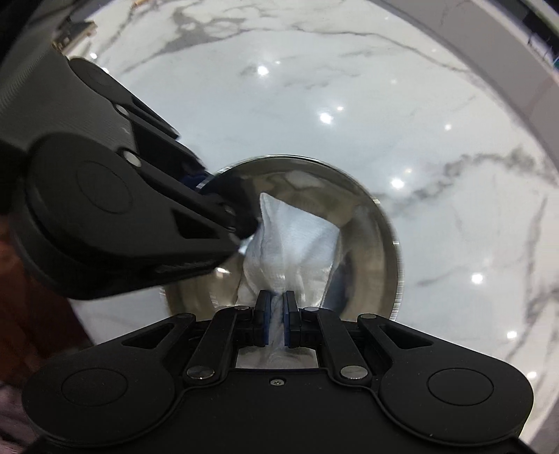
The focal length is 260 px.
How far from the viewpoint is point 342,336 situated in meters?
0.076

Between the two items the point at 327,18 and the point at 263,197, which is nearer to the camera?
the point at 263,197

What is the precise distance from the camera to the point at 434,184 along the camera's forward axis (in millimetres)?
211

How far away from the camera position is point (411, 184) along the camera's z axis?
8.30 inches

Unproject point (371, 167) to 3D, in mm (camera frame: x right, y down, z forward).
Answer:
(82, -59, 214)

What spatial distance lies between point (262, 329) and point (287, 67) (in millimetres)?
260

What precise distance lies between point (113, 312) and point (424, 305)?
26.9 cm

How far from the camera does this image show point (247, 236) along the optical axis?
145 millimetres

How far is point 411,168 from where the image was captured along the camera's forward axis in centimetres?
21.4

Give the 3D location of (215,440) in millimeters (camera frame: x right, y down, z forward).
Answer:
(-11, 37, 35)

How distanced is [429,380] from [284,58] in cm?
30.4

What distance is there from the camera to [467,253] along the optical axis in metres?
0.197

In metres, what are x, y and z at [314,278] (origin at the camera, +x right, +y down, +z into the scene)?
(0.021, 0.024, 0.145)

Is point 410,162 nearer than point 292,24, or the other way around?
point 410,162

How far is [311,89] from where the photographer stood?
0.233 metres

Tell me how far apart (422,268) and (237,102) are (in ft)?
0.749

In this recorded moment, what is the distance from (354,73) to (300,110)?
8.7 centimetres

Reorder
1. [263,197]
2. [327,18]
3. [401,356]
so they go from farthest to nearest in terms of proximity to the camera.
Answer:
[327,18] → [263,197] → [401,356]

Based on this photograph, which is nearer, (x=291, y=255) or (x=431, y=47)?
(x=291, y=255)

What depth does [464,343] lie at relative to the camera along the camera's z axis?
180 millimetres

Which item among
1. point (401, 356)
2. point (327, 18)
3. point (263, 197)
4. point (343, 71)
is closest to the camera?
point (401, 356)

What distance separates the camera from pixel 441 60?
249 mm

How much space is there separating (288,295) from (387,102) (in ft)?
0.734
